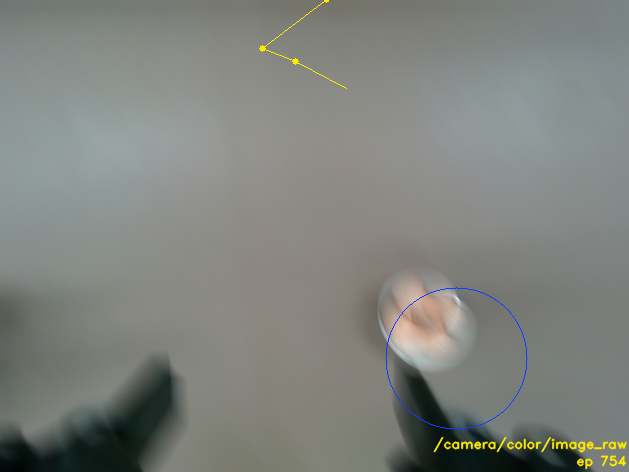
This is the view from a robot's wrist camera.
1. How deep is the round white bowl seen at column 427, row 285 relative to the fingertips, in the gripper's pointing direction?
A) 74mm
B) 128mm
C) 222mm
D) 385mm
D
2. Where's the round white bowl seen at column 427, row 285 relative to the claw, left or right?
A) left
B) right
B
